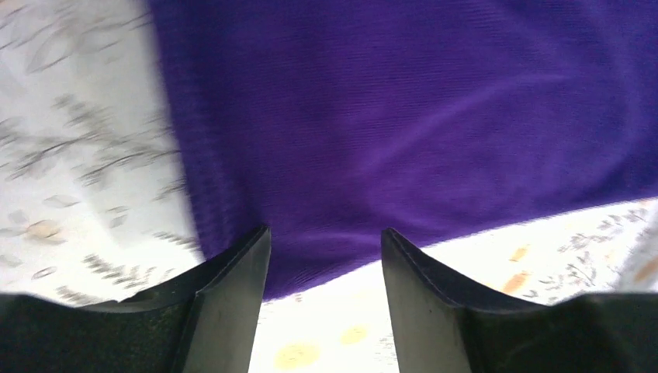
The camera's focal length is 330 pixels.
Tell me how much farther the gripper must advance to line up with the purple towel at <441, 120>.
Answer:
5.2 centimetres
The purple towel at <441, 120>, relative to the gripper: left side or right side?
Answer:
right
